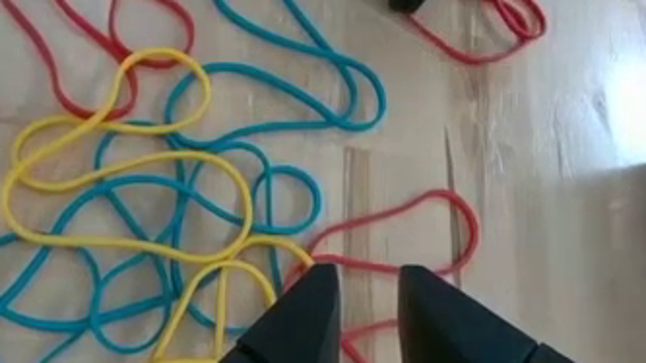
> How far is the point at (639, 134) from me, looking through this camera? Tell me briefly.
The camera is separated from the point at (639, 134) by 29.2 cm.
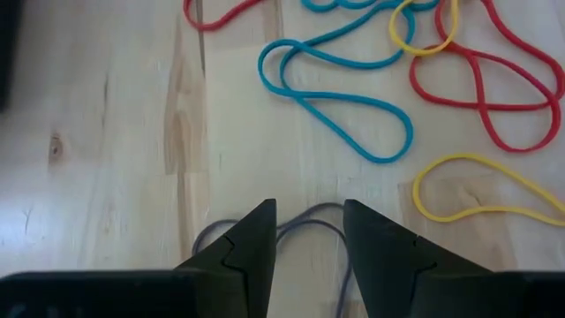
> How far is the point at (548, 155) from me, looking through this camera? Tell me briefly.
The camera is separated from the point at (548, 155) by 12.5 cm.
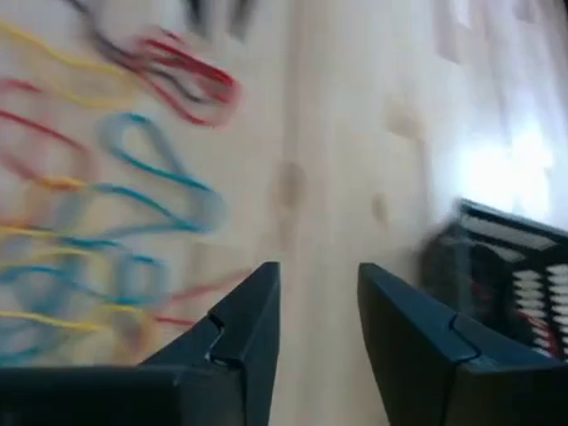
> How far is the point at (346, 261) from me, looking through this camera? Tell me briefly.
The camera is separated from the point at (346, 261) by 26.2 cm.
